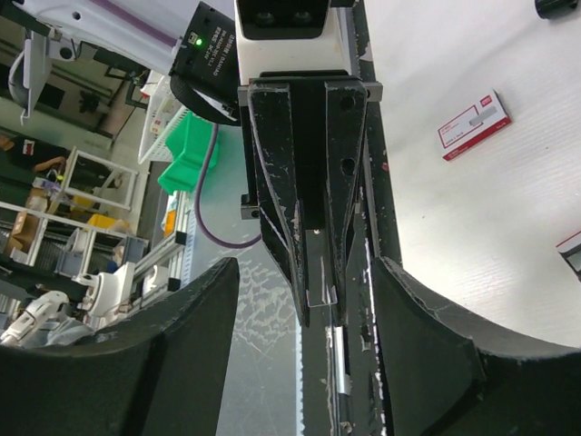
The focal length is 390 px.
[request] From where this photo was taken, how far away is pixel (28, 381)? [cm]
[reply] I'd say 4.5 centimetres.
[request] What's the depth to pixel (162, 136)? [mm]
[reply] Somewhere near 954 millimetres.
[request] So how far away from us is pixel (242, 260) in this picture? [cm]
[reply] I'd say 65.1 centimetres.
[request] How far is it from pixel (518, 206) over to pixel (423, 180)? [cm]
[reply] Straight line: 10.7 centimetres.
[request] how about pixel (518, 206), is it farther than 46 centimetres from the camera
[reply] nope
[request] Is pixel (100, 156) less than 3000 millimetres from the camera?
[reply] nope
